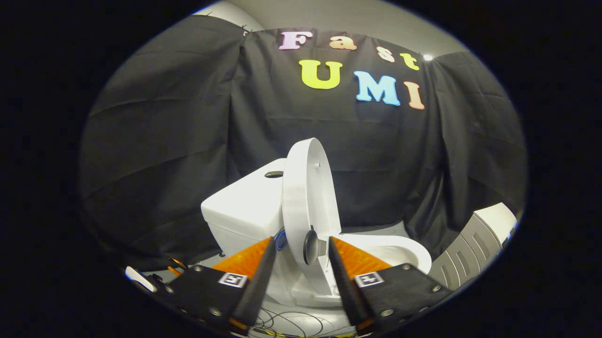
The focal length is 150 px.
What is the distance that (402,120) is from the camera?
36.74 inches

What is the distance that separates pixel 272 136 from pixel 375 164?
76.4 centimetres

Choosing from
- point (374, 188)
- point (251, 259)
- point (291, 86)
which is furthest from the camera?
point (374, 188)

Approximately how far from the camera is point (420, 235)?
907mm

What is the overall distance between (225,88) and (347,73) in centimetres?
87.5

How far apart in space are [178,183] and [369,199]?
1322mm

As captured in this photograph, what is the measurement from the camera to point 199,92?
59.5 centimetres

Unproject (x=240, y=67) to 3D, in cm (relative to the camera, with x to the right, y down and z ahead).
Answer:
(-48.8, -89.3, 79.0)

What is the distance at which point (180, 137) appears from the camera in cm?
57.9

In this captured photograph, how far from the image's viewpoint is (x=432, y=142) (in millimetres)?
897

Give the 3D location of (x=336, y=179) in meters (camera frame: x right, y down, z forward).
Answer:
(0.221, 0.066, 1.077)

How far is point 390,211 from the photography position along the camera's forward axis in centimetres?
114.9

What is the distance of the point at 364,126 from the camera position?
0.960 metres

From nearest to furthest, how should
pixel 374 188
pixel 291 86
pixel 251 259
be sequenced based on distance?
pixel 251 259, pixel 291 86, pixel 374 188

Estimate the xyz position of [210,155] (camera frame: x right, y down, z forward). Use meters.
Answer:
(-0.586, -0.113, 0.805)

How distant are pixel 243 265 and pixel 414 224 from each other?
1.521 metres

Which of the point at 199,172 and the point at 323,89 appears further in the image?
the point at 323,89

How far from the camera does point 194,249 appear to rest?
67.2 cm

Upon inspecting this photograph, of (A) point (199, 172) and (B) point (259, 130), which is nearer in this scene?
(A) point (199, 172)

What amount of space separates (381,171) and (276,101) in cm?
95.2

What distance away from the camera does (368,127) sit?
962mm

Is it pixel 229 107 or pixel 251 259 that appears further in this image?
pixel 229 107

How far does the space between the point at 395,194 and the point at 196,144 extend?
58.76 inches
